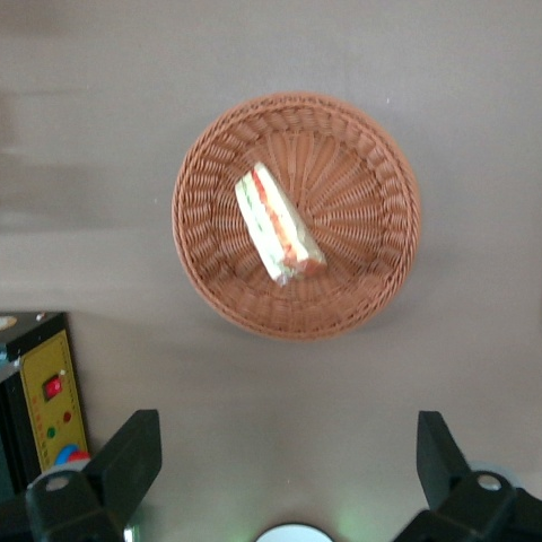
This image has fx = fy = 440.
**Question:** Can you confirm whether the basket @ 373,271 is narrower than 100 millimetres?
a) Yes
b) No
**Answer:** b) No

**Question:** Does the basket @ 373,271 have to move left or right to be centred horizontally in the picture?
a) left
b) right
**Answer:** a) left

